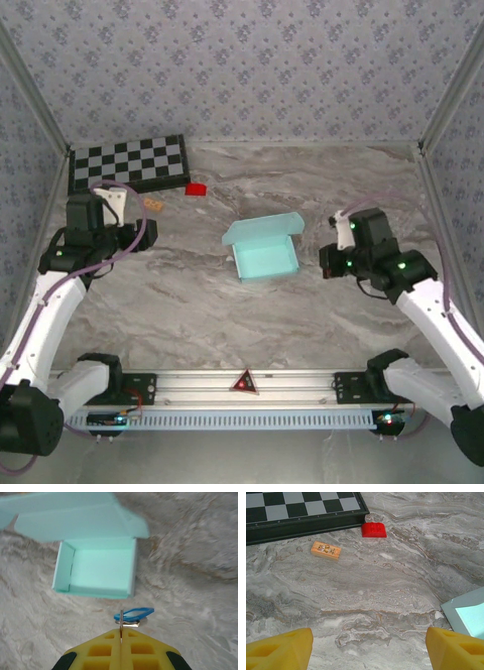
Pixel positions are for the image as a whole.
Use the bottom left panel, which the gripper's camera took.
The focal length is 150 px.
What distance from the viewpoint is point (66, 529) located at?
0.233m

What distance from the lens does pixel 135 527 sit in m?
0.210

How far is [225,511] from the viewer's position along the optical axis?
0.852ft

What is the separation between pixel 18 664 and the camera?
0.313 metres

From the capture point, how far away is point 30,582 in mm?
353

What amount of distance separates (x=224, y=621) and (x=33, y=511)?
315 mm

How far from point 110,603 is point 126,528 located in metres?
0.143

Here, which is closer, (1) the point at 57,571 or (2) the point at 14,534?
(1) the point at 57,571

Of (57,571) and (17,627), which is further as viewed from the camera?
(17,627)

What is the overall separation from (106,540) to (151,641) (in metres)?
0.233

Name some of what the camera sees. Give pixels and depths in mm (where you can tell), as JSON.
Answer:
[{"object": "paper box", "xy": [98, 571], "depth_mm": 304}, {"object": "blue key tag", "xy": [134, 613]}]

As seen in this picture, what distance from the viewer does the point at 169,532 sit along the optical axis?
0.281 m

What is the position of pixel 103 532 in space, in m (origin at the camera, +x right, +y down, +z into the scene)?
(-0.025, -0.081, 0.237)

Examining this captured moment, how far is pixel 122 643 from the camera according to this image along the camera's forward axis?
7.1 centimetres

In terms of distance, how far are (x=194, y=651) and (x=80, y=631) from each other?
20.6 cm

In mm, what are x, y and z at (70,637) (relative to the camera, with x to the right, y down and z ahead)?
(-100, 115, 293)

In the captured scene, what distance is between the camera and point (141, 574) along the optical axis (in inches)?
11.00

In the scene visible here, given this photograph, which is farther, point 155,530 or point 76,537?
point 155,530
